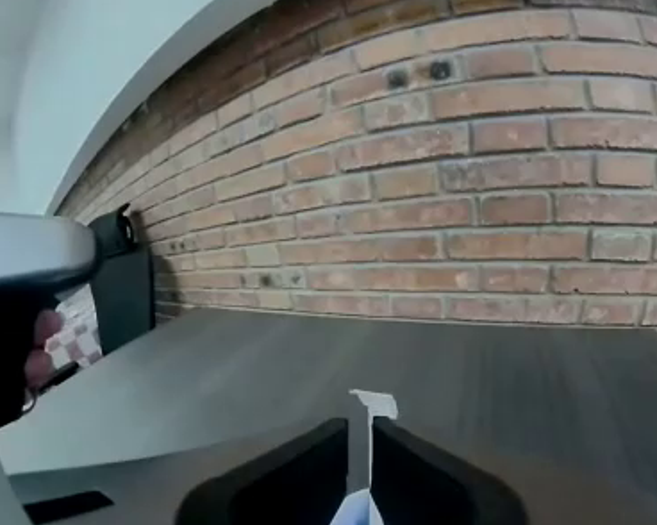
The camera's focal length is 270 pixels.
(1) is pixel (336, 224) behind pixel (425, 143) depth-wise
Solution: Yes
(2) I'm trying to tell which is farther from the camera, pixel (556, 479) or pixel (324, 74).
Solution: The farther one is pixel (324, 74).
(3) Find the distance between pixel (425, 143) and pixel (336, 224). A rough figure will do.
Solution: Close to 21 centimetres.
